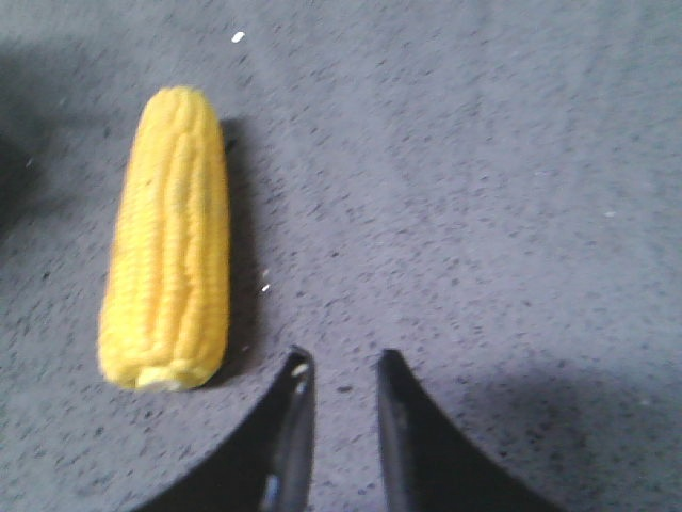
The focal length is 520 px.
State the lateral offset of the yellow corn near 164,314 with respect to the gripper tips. 2.6 inches left.
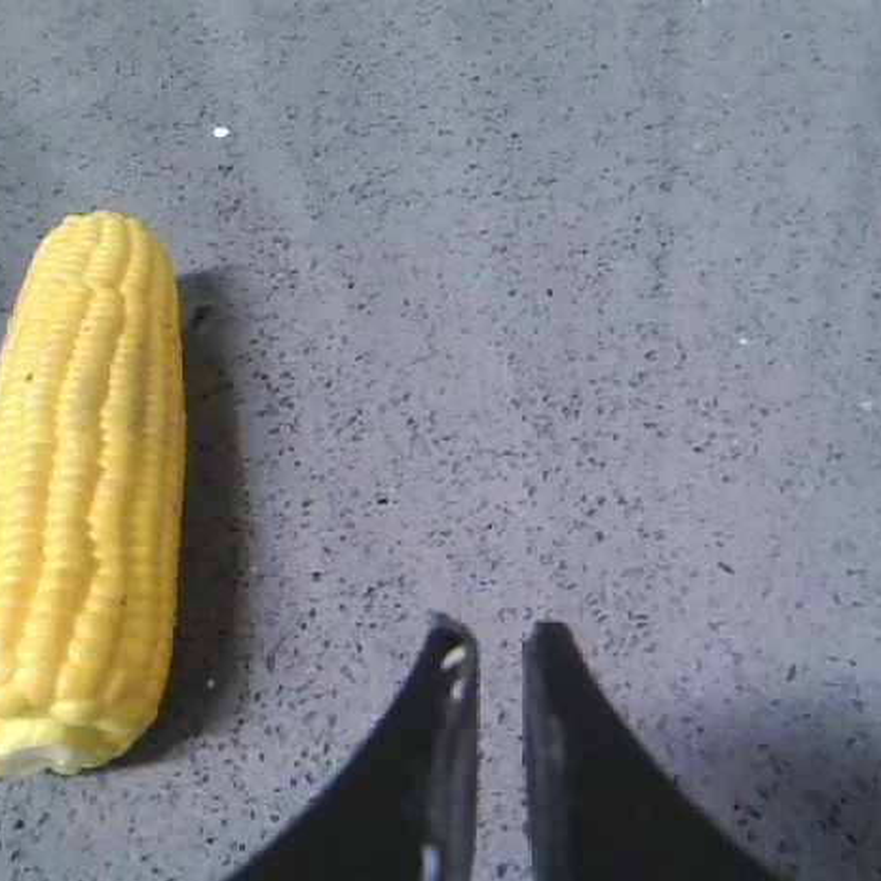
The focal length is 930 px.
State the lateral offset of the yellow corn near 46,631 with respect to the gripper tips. 3.5 inches left.
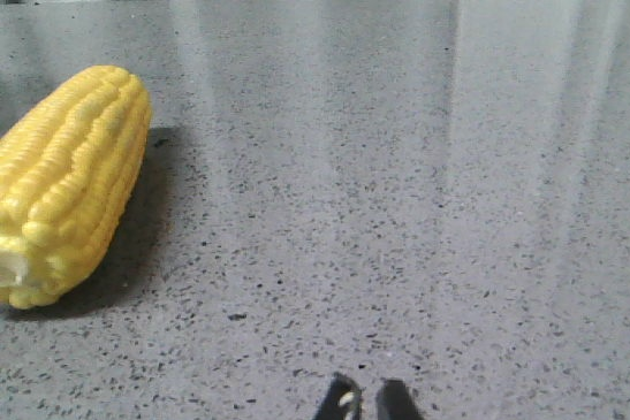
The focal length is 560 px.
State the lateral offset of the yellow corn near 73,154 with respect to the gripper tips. 4.2 inches left.
